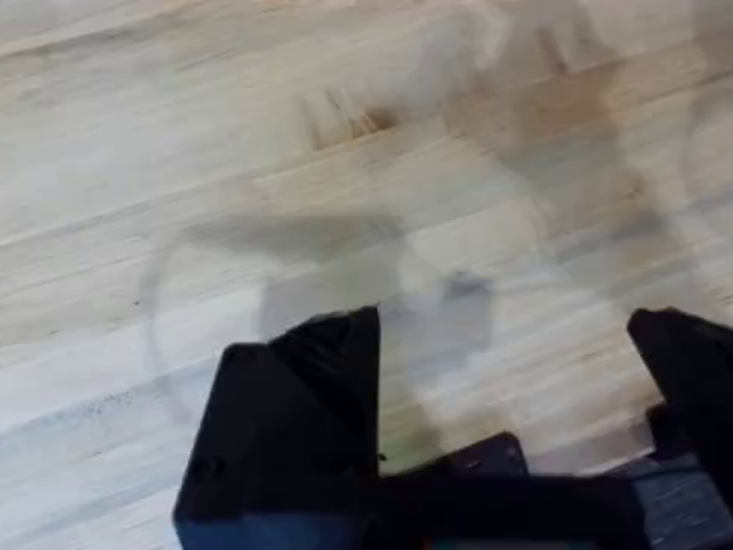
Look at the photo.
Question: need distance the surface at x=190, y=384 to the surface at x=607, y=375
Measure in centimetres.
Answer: ~37.3 centimeters

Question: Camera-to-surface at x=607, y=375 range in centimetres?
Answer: ~51.1 centimeters

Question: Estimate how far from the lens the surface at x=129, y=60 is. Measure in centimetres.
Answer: ~45.1 centimeters

